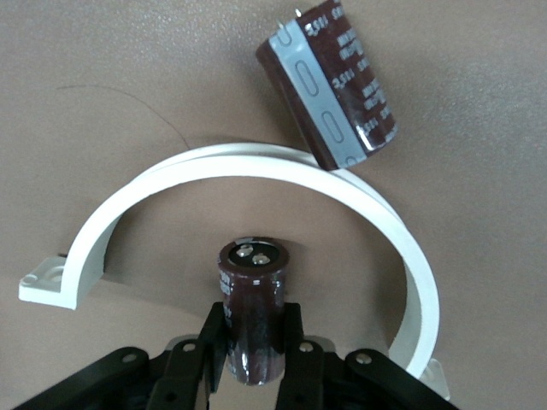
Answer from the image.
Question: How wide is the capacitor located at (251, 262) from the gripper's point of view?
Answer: approx. 2.4 cm

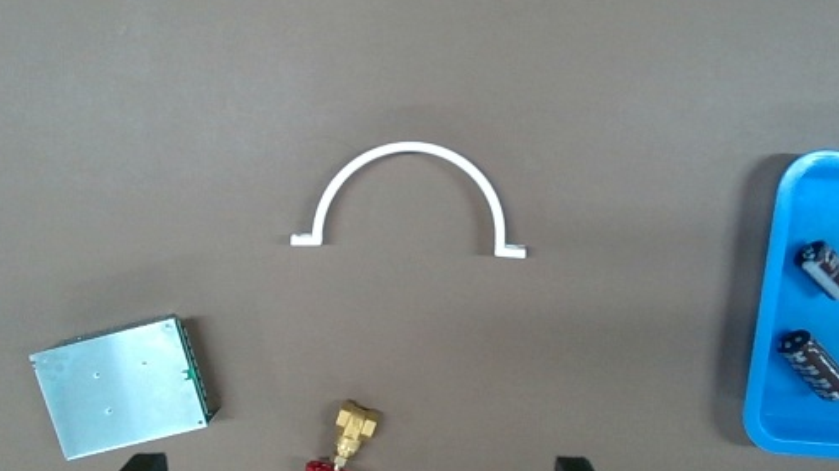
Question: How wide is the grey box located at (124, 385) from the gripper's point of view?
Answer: approx. 13.2 cm

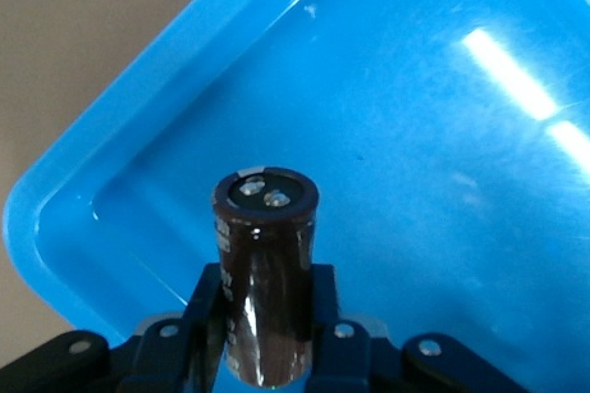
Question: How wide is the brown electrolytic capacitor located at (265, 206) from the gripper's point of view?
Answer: approx. 2.4 cm

